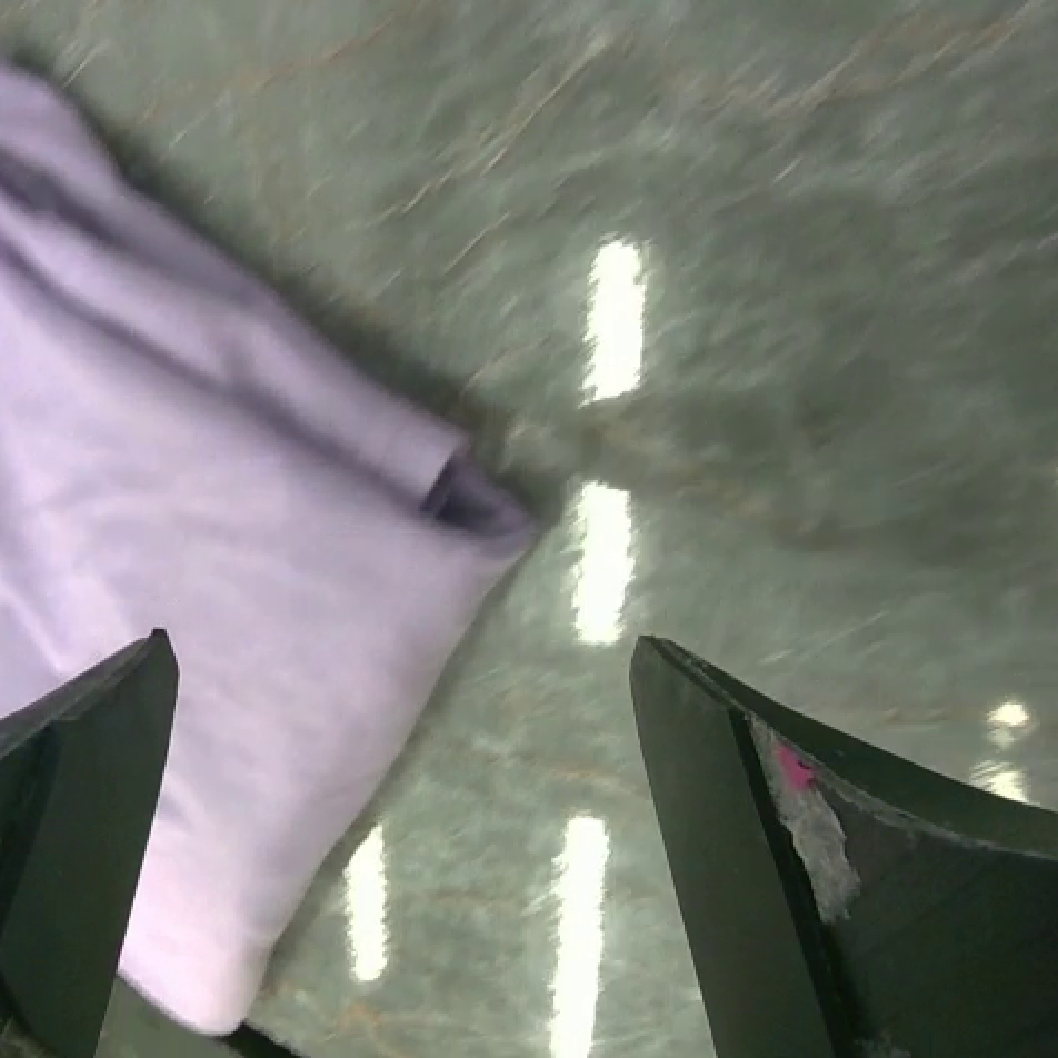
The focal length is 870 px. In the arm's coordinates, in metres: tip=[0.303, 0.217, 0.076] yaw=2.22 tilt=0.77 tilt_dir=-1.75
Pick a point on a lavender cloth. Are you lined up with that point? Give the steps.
Lavender cloth: pixel (114, 445)
Where the gripper would land if lowered vertically: (554, 550)
Gap right in the image ≈ -0.104 m
Gap up in the image ≈ 0.020 m
Image right, in the arm's axes = (cos(yaw), sin(yaw)) = (cos(2.22), sin(2.22)) = (-0.605, 0.797)
Image up, in the arm's axes = (-sin(yaw), cos(yaw)) = (-0.797, -0.605)
Move = gap right × image right + gap up × image up = -0.104 × (-0.605, 0.797) + 0.020 × (-0.797, -0.605) = (0.047, -0.095) m
Goal = tip + move = (0.303, 0.217) + (0.047, -0.095) = (0.350, 0.122) m
Distance to move = √(0.047² + (-0.095)²) = 0.106 m
Lined up (within 0.02 m)? 0.106 ≥ 0.02, so no
